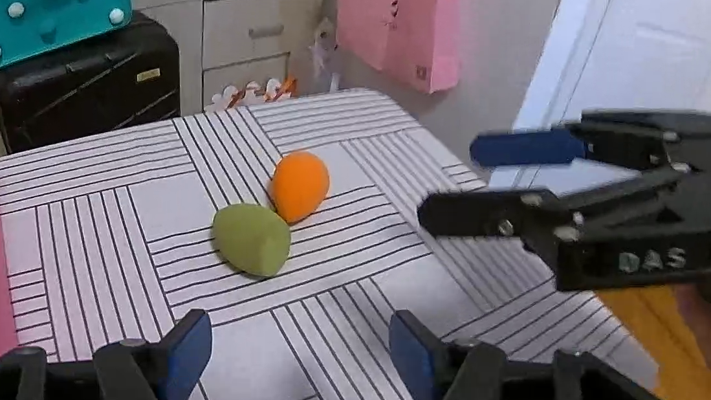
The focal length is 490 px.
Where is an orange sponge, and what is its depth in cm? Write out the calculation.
Location: (299, 186)
Edges: (276, 163), (318, 206)
Size in the image = sqrt((318 - 276)^2 + (206 - 163)^2) = 60 px
Actual size: about 4.1 cm
Distance from the camera = focal length * actual size / size in the image = 490 * 4.1 / 60 = 33.5 cm
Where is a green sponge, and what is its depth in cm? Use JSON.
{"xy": [252, 241], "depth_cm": 28.4}
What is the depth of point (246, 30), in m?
1.144
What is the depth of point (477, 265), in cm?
33.1
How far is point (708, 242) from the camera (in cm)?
9.9
